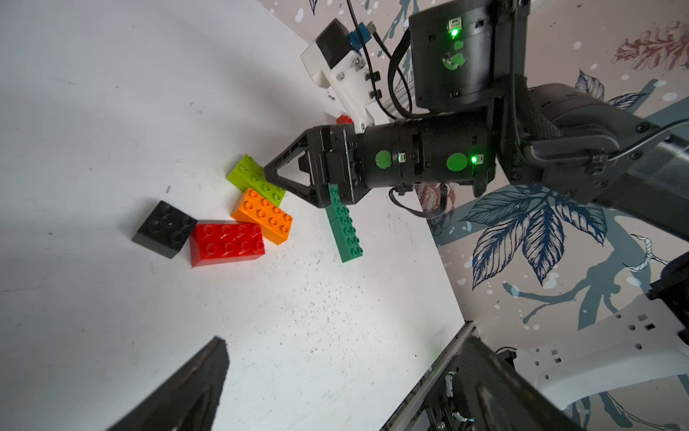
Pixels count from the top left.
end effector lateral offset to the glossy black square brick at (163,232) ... left 142 mm
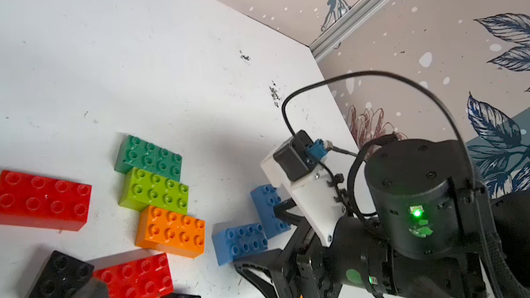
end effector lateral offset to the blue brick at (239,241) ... left 21 mm
